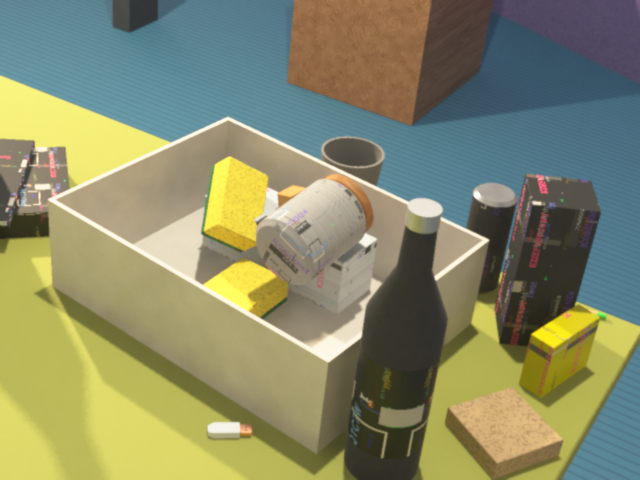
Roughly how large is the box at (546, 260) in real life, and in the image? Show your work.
Real size ≈ 20.4 cm
Opposite edges: (527, 346), (566, 178)
Apparent size = √((566 - 527)² + (346 - 178)²) = 172 px
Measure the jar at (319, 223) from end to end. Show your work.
Real size ≈ 13.7 cm
Opposite edges: (267, 265), (362, 190)
Apparent size = √((362 - 267)² + (265 - 190)²) = 121 px
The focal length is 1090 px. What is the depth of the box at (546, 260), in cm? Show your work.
Distance from the camera = focal length × real size / apparent size = 1090 × 20.4 / 172 = 129.3 cm
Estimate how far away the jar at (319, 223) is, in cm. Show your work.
Distance from the camera = focal length × real size / apparent size = 1090 × 13.7 / 121 = 123.4 cm
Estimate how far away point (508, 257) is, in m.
1.27
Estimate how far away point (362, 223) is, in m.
1.22
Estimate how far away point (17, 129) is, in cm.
158.8
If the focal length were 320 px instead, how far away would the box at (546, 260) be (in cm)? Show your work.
Distance from the camera = focal length × real size / apparent size = 320 × 20.4 / 172 = 38.0 cm
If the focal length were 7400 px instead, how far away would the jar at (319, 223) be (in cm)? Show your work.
Distance from the camera = focal length × real size / apparent size = 7400 × 13.7 / 121 = 837.9 cm
